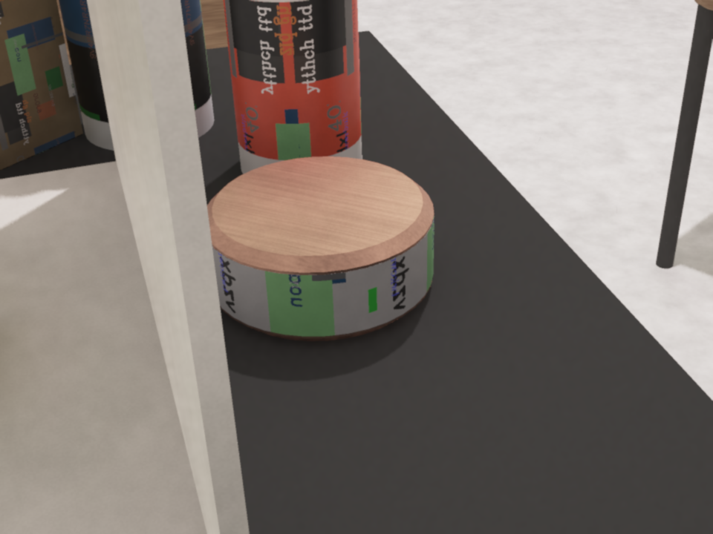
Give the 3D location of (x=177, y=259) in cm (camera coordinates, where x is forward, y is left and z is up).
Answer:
(15.6, 3.0, 0.1)

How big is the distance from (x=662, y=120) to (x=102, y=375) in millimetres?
1935

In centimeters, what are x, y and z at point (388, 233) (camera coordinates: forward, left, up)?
(32.1, -1.1, 1.2)

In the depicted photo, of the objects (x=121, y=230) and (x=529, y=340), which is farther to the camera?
(x=121, y=230)

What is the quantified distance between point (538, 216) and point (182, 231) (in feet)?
0.888

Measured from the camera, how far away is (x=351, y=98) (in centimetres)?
41.9

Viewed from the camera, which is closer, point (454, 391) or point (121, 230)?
point (454, 391)

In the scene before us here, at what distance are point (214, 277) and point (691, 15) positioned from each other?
2.801 m

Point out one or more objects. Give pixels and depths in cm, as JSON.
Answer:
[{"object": "can", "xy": [321, 247], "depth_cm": 31.4}]

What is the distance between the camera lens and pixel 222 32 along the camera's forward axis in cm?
87.2

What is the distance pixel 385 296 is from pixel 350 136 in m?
0.127

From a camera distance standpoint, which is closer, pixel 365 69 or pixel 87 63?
pixel 87 63

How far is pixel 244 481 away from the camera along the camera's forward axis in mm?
271

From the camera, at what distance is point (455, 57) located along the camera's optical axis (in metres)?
2.437

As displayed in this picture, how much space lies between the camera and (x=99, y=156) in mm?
465

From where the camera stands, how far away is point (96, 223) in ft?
1.293

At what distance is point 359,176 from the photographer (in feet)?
1.177

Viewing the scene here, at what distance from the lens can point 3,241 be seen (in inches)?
15.10
